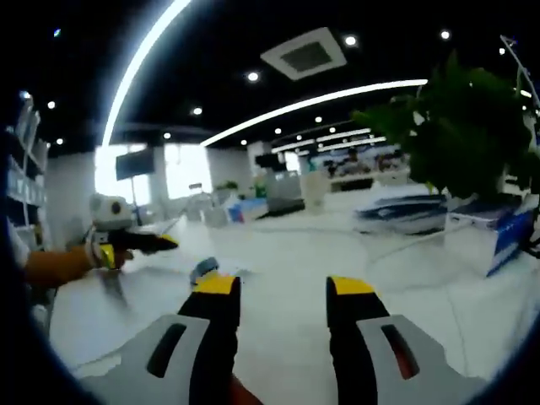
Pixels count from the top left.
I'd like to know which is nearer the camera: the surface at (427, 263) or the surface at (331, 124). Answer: the surface at (427, 263)
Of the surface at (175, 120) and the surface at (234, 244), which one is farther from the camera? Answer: the surface at (175, 120)
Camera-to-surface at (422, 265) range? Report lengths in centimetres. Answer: 14.5 cm
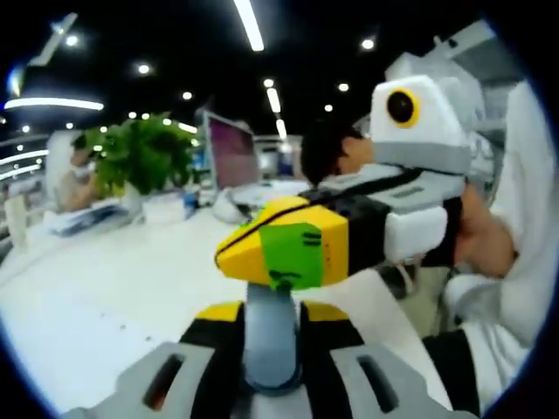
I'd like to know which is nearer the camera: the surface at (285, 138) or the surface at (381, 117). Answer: the surface at (381, 117)
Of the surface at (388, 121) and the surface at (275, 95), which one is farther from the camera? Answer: the surface at (275, 95)
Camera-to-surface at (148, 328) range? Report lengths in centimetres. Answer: 9.0 cm
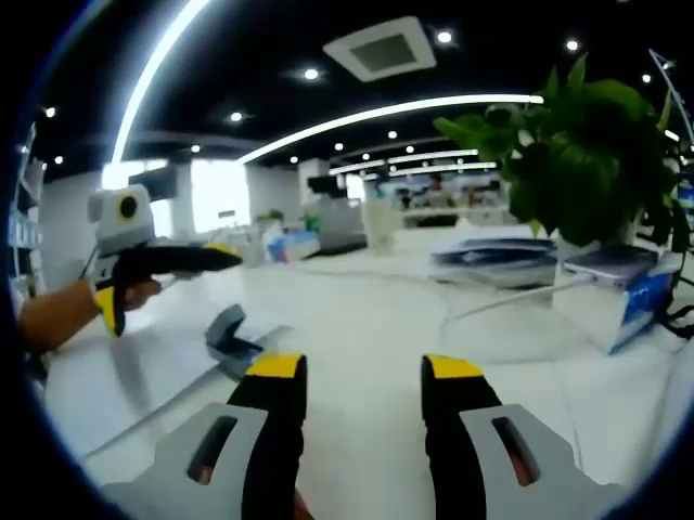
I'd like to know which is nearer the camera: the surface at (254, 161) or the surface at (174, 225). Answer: the surface at (174, 225)
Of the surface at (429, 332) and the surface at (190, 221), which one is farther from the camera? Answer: the surface at (190, 221)
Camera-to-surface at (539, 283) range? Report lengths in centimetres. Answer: 22.5 cm
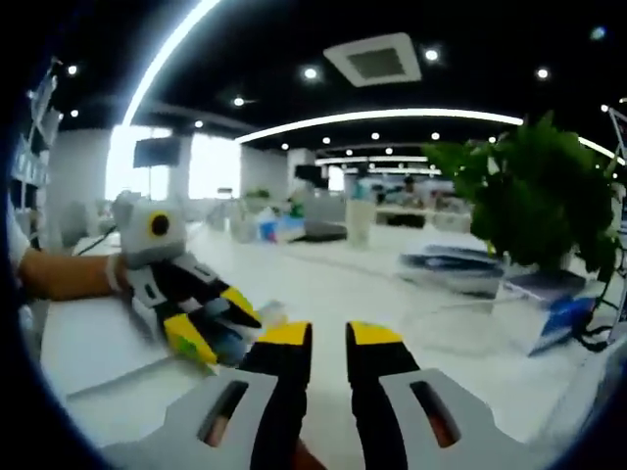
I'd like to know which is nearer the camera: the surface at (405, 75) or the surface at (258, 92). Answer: the surface at (405, 75)
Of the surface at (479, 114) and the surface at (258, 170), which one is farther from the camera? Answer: the surface at (258, 170)
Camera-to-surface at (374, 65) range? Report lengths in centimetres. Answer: 187.1 cm
